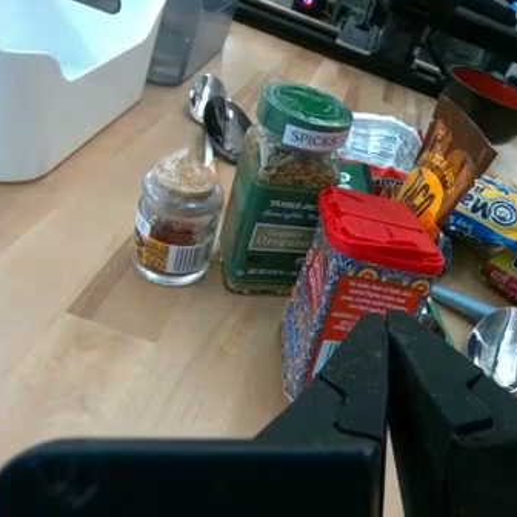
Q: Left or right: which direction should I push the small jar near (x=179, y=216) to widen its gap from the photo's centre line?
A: left
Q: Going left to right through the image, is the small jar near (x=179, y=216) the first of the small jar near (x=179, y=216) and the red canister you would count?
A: yes
